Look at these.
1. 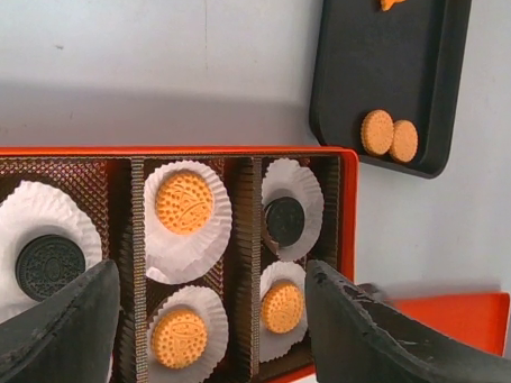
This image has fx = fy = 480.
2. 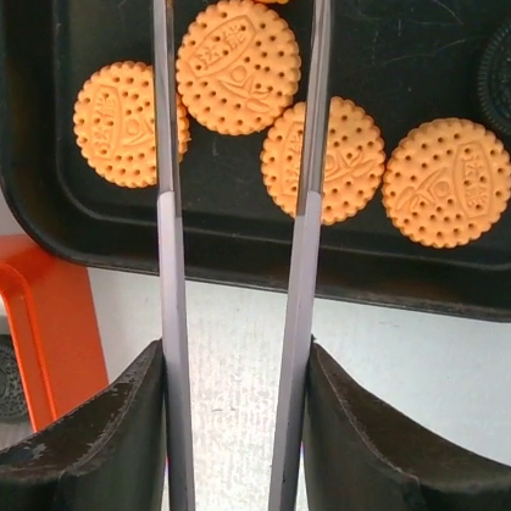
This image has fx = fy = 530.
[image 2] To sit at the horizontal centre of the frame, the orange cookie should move left.
